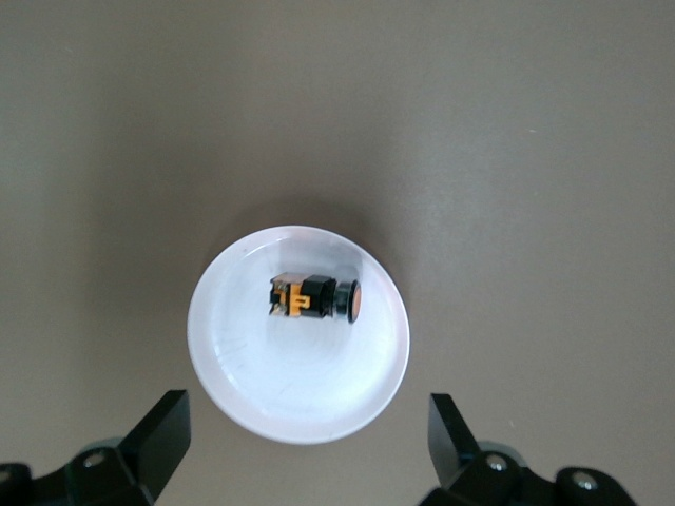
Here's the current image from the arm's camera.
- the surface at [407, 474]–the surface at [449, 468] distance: 0.275 m
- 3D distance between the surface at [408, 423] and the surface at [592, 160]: 0.260 m
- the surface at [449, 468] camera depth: 0.120 m
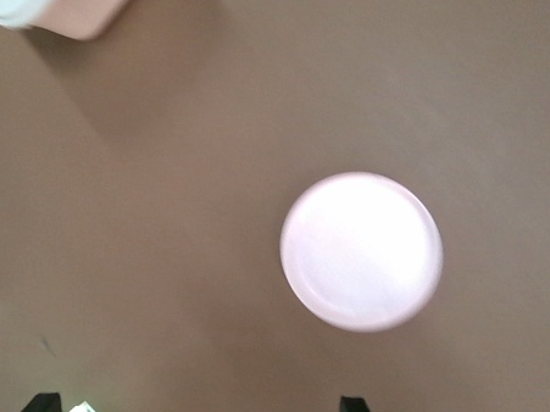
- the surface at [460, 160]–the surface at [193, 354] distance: 0.426 m
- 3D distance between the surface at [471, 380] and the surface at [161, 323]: 0.407 m
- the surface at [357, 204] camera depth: 0.583 m
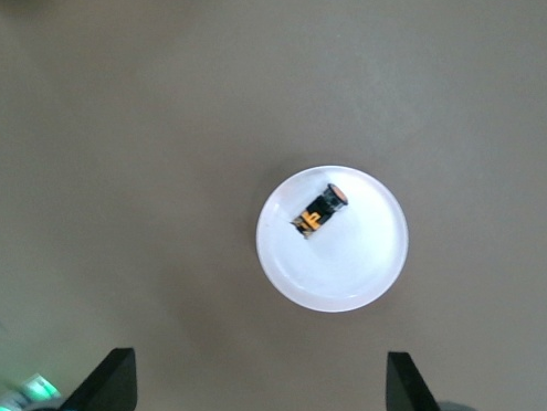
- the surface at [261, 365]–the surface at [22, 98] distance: 0.487 m
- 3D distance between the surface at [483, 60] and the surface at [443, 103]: 0.065 m
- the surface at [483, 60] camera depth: 0.486 m
